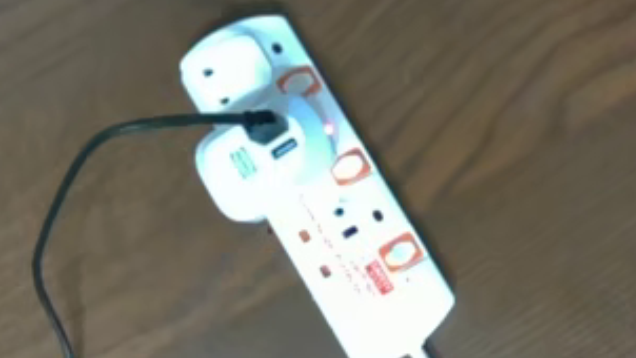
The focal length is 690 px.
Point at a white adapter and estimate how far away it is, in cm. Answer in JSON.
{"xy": [300, 180], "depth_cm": 34.7}
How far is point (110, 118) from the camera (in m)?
0.422
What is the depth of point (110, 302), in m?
0.420
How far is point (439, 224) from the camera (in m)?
0.386
